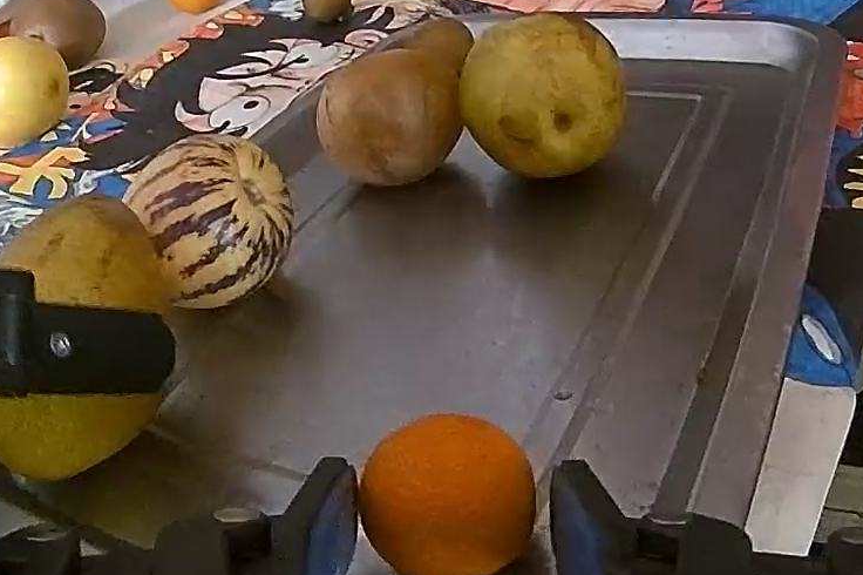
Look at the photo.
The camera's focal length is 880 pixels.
If the striped pale fruit near (x=211, y=205) and the small orange near (x=446, y=491) swapped places, would the striped pale fruit near (x=211, y=205) look smaller to the camera afterward? no
Lowering the maximum range of a depth filter until one of the small orange near (x=446, y=491) or the yellow-green fruit near (x=544, y=83) is dropped, which goes first? the yellow-green fruit
Sliding the yellow-green fruit near (x=544, y=83) toward the striped pale fruit near (x=211, y=205)? Push it left or right, as the camera sees it? left
Suppose the yellow-green fruit near (x=544, y=83) was accidentally set down in the striped pale fruit near (x=211, y=205)'s spot. To return it, should it go left or right in this view? right
A curtain is lowered over the photo from its top edge. Which of the yellow-green fruit near (x=544, y=83) or the striped pale fruit near (x=211, y=205) gets covered first? the yellow-green fruit
In photo terms, if a rope tied to the metal tray near (x=616, y=311) is pulled rightwards, does the metal tray near (x=616, y=311) move toward the centre or away from the centre? away from the centre
